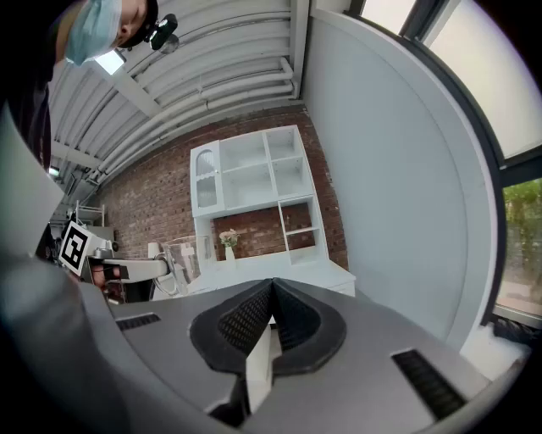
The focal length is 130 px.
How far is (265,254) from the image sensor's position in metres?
1.17

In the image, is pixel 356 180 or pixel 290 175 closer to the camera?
pixel 356 180

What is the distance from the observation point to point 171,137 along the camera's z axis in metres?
1.46

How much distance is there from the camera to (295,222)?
4.102 ft

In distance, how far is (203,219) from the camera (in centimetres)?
111.4

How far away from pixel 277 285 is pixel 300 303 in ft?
0.09

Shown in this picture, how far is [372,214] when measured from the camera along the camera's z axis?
747mm

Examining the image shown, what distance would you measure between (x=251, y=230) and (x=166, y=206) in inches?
46.75

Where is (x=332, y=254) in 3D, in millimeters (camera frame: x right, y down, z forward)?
(605, 384, 1203)

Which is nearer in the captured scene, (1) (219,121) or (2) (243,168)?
(2) (243,168)

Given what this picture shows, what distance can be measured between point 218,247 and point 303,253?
87.5 centimetres

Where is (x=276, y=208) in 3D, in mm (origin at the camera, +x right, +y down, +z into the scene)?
(39, -87, 1273)

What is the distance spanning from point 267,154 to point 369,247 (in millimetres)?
1084

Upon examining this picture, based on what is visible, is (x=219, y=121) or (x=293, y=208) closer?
(x=293, y=208)

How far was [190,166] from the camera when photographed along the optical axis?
1.02 m

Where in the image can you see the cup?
[183, 252]

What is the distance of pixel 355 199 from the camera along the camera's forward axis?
925 mm

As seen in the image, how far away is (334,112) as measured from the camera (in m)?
0.84
